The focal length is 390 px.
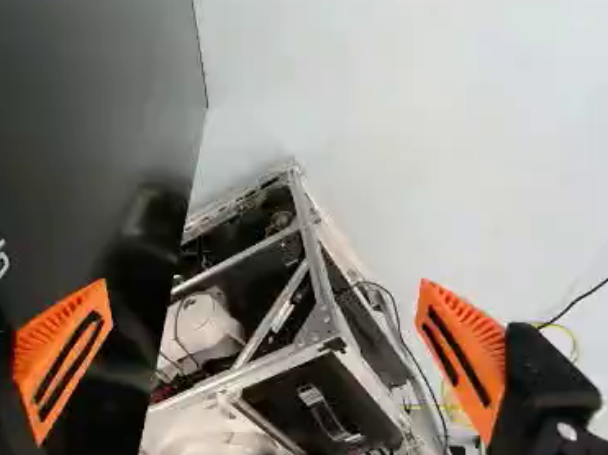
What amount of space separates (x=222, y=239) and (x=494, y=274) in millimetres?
862

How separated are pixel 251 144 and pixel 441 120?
456 millimetres

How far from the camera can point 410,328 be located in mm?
1389

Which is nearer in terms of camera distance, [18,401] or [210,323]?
[18,401]

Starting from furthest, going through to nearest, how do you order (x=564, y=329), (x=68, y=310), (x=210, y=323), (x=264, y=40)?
(x=564, y=329), (x=264, y=40), (x=210, y=323), (x=68, y=310)

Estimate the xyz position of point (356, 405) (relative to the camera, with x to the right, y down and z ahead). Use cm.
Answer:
(7.9, 27.7, 64.1)

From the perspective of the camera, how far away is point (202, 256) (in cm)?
95.5

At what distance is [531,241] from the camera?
124.8 cm

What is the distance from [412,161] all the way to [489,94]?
22.5 centimetres

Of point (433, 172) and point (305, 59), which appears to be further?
point (433, 172)

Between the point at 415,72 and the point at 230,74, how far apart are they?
409 mm

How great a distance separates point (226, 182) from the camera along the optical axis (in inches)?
38.16

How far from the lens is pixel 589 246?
129.6 centimetres

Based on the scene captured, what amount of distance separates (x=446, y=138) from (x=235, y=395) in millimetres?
773

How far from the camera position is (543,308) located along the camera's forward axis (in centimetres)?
144.2

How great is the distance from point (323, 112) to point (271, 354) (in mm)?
580

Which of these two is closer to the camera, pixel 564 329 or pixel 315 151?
pixel 315 151

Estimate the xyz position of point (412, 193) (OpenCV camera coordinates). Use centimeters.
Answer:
(28.2, -8.8, 107.5)

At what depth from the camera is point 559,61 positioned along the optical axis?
3.049 feet

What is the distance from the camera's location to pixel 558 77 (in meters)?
0.95

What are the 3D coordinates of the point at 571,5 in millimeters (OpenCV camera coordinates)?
(560, -469, 861)

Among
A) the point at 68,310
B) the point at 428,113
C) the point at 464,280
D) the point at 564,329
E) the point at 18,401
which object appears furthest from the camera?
the point at 564,329

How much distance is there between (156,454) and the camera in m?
0.58
